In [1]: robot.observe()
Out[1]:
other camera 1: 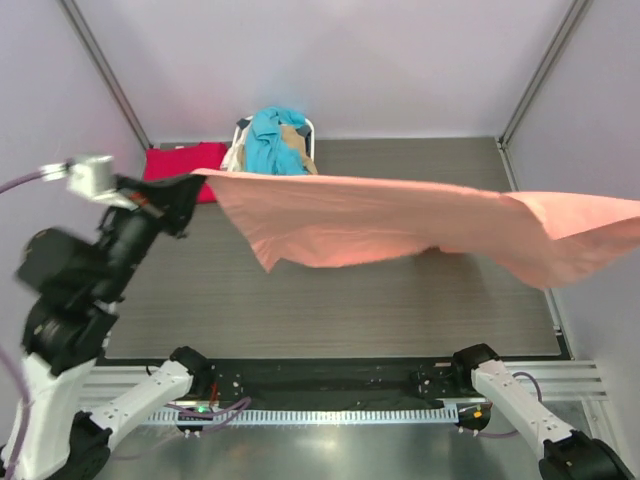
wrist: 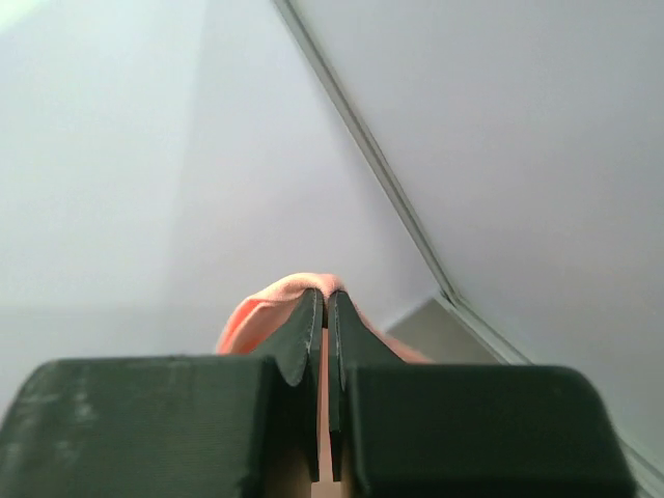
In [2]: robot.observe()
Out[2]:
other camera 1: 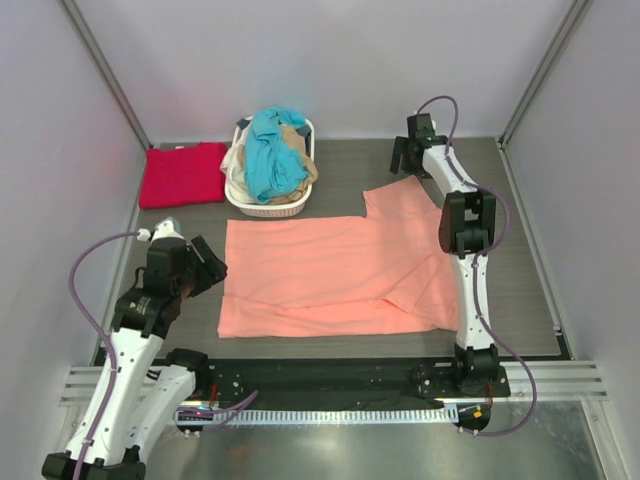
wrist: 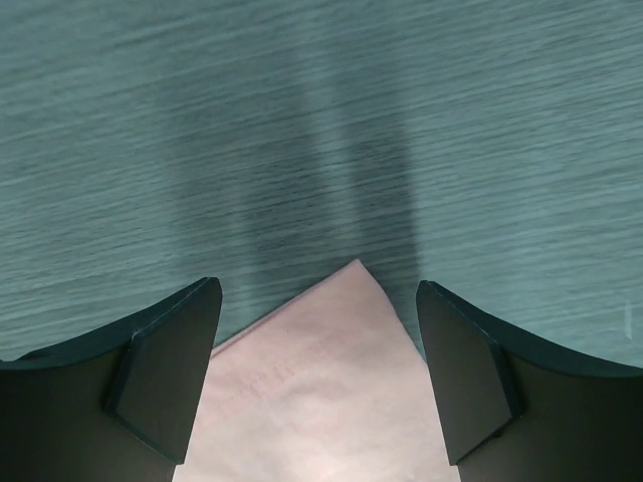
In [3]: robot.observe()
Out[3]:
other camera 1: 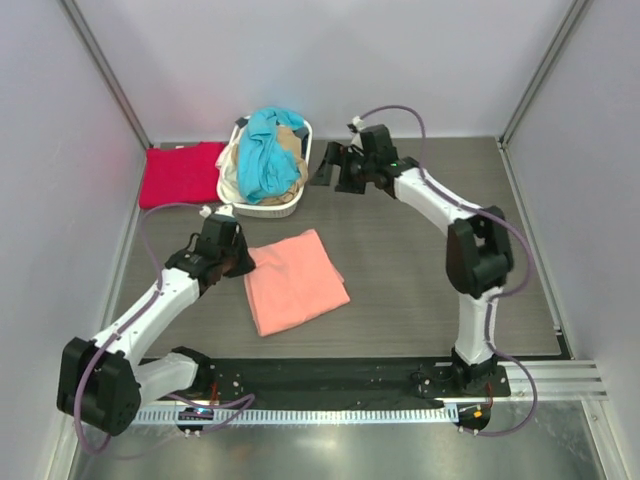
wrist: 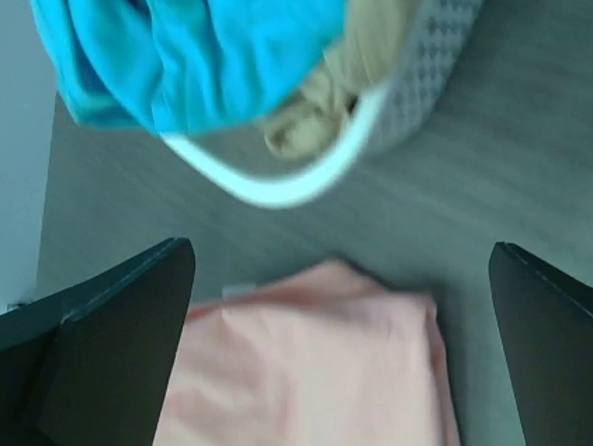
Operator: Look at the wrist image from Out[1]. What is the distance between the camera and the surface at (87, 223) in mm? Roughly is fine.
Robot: 773 mm
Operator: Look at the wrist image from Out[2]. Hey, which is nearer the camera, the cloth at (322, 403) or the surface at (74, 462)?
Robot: the surface at (74, 462)
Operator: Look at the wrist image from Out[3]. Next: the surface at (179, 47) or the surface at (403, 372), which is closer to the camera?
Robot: the surface at (179, 47)
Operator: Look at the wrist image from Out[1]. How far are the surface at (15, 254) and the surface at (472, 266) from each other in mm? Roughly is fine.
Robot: 864 mm
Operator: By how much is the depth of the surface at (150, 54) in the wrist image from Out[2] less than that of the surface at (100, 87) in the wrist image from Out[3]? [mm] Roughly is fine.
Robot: 85 mm
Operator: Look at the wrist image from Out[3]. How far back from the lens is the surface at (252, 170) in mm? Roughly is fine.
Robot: 259 mm
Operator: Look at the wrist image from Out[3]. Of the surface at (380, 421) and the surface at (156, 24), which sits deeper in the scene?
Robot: the surface at (380, 421)
